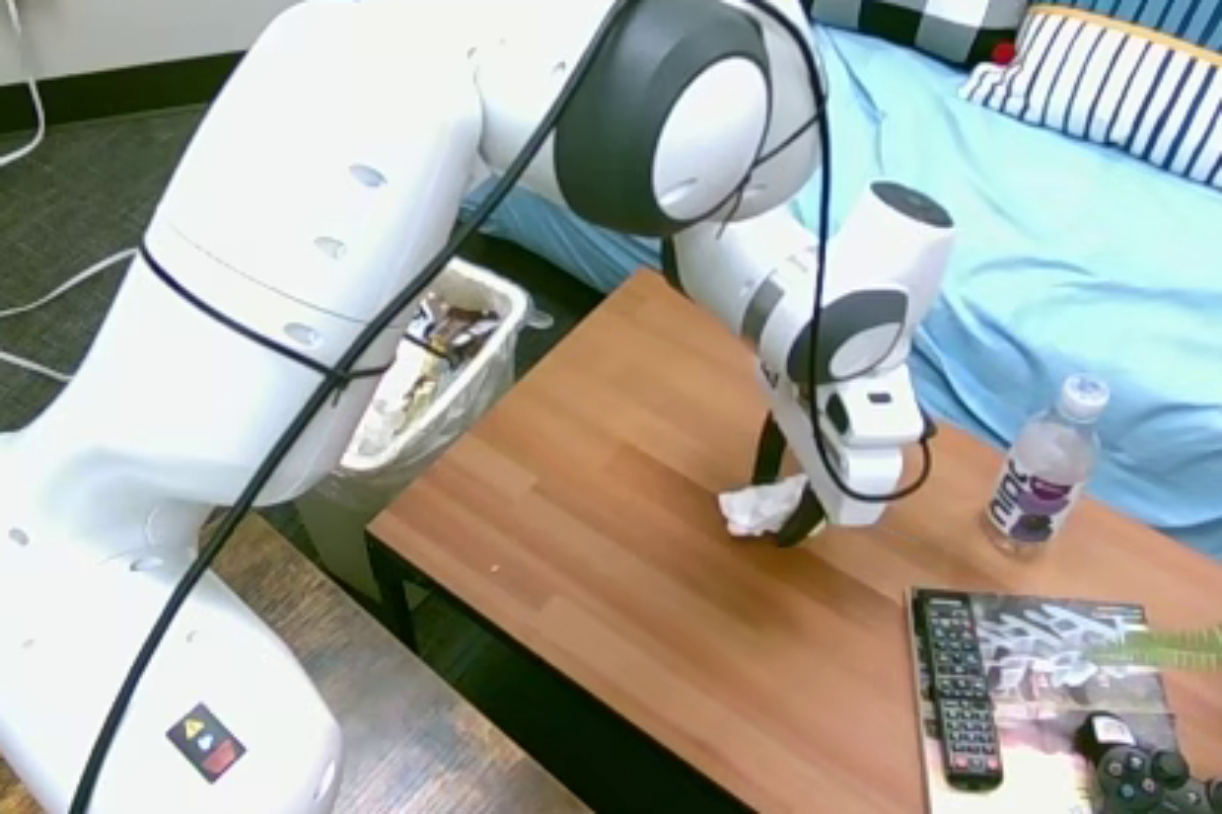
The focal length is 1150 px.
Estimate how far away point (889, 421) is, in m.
0.879
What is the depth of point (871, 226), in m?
0.820
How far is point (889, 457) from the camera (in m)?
0.890
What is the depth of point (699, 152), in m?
0.436
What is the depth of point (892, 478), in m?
0.894
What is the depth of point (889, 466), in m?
0.890
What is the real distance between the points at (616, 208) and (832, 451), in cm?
53.9
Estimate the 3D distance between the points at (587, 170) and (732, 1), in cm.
13.5
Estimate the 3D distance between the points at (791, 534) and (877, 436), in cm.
16.4
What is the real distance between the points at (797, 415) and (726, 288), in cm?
19.7
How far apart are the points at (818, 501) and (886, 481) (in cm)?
8.4
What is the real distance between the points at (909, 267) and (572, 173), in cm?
45.3
